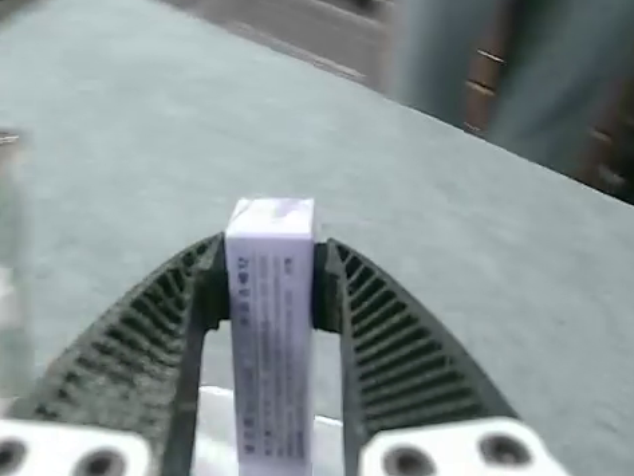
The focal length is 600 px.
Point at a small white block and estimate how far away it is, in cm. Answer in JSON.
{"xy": [271, 311], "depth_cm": 12.7}
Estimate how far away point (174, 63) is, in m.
0.597
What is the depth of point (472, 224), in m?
0.450
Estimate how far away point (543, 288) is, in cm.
41.3
